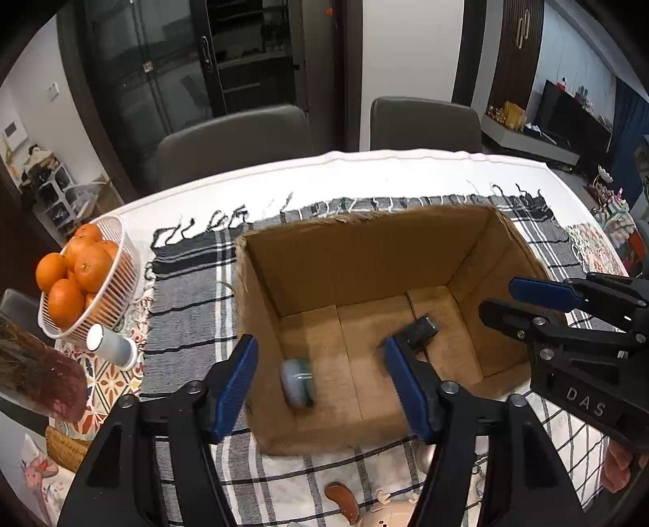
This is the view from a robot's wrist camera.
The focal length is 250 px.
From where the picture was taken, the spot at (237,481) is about 19 centimetres away.
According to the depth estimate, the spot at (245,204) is 42 centimetres from the camera.
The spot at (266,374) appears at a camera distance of 16 centimetres.
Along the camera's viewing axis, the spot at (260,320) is 18 centimetres out.
